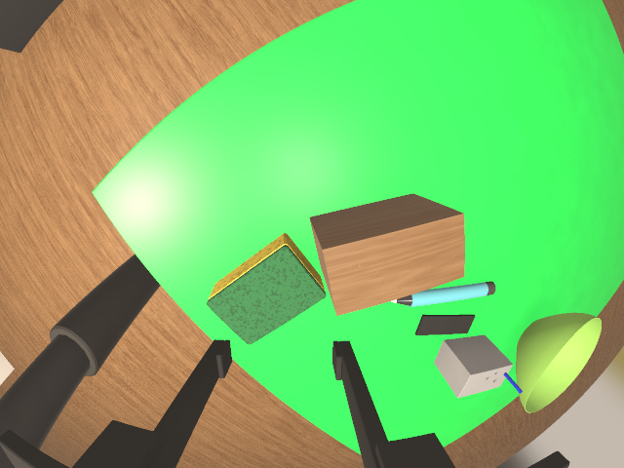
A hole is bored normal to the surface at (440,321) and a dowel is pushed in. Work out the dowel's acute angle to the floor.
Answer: 87°
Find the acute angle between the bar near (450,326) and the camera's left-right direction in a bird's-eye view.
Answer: 10°
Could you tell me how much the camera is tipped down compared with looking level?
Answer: 72°
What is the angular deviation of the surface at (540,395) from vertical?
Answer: 19°
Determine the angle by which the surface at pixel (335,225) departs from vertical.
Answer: 0°
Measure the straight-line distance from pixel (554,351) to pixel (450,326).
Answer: 6 inches
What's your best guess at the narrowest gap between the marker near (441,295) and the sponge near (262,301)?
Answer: 3 inches
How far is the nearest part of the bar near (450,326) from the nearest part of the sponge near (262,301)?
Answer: 5 inches
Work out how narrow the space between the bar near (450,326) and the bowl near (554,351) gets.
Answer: 5 inches
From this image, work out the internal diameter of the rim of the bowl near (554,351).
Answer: 7 inches
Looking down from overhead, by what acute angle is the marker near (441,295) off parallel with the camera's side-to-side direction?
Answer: 0°
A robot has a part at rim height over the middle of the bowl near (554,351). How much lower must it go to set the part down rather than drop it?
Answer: 4 inches
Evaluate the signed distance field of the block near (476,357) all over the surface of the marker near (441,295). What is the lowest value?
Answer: 3 inches
